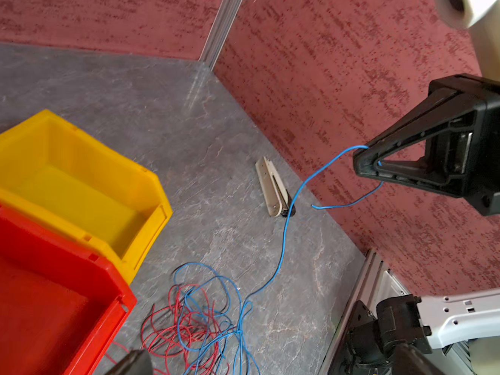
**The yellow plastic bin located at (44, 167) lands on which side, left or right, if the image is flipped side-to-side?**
Right

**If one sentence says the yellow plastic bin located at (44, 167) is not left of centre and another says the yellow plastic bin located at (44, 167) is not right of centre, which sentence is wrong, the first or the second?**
The first

